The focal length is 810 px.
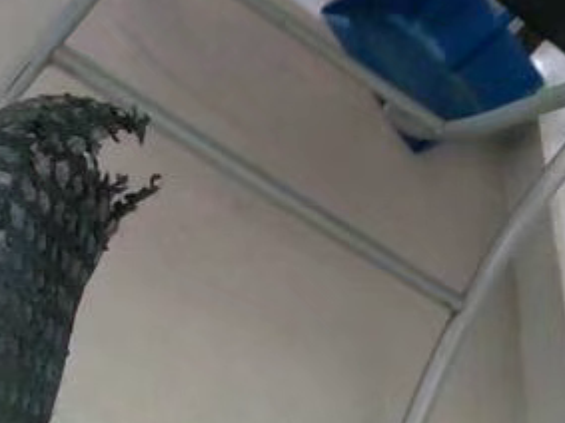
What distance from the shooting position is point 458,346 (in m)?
0.824

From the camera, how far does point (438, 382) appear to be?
82.5 cm

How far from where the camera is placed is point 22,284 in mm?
73

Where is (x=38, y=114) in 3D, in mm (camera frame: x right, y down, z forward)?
(-26, -10, 87)

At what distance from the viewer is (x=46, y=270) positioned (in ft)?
0.257

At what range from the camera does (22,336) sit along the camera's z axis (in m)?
0.073

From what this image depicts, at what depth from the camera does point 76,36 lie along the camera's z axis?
0.878m

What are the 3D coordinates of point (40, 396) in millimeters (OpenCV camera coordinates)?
(-22, 17, 78)

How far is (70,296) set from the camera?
3.39 inches

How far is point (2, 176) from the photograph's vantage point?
2.96 inches

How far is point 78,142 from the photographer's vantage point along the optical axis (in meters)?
0.088
